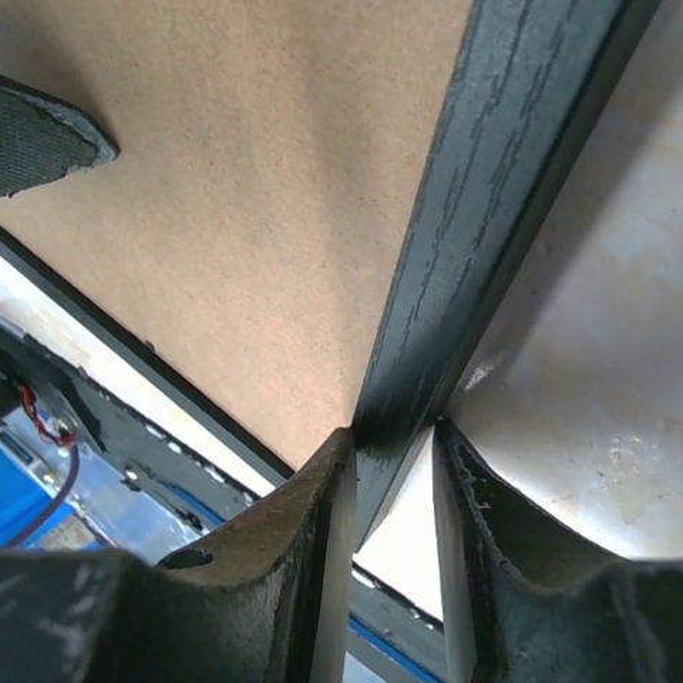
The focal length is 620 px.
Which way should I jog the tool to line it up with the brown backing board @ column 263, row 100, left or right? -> left
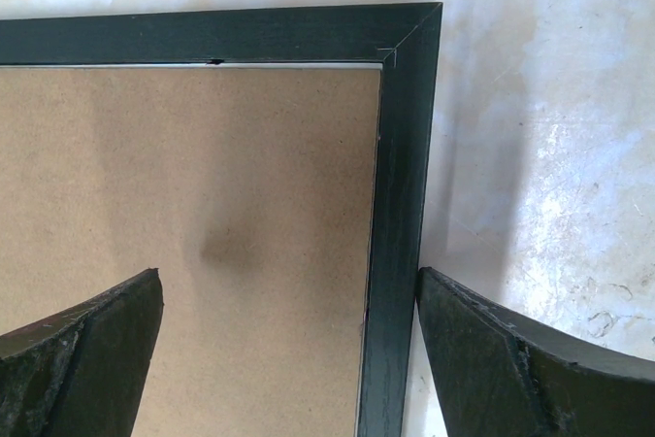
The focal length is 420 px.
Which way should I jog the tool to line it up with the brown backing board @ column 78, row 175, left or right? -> left
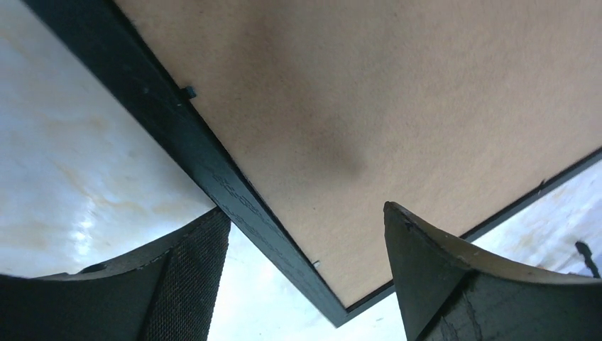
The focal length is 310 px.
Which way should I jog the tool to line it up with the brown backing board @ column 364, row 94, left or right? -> right
